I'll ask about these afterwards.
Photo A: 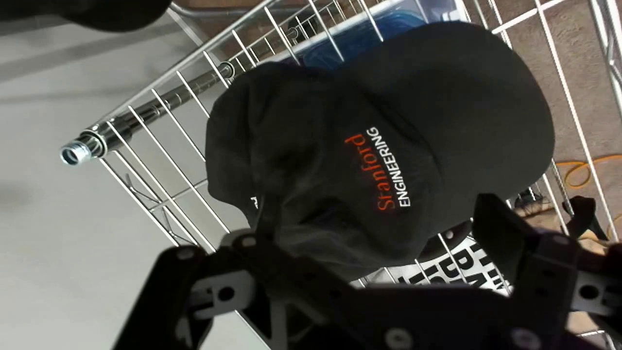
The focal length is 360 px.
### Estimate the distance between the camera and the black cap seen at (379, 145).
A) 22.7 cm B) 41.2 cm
A

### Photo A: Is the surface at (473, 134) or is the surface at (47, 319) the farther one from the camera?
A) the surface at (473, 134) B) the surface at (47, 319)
B

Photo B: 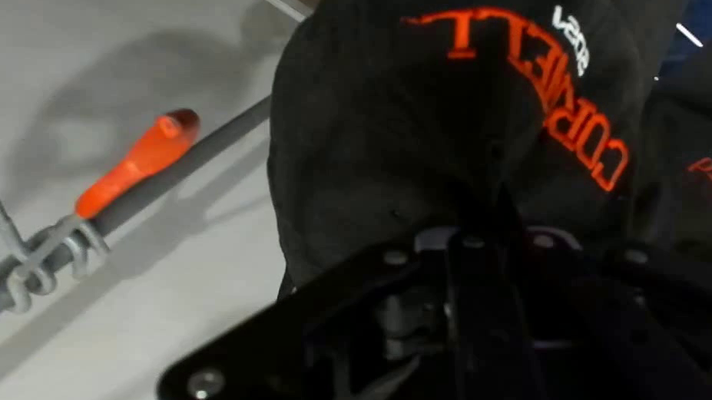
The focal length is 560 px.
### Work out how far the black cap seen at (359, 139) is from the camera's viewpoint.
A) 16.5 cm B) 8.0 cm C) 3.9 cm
A

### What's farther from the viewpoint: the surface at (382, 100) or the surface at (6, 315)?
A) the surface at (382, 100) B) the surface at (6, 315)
B

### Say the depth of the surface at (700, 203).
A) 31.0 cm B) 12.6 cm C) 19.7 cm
A

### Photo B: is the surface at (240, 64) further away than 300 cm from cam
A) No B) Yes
A

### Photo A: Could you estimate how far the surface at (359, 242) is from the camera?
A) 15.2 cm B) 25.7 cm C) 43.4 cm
B

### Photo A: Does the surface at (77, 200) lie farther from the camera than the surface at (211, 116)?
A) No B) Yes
B

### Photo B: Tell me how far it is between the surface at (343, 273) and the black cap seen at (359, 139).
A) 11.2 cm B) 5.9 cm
B

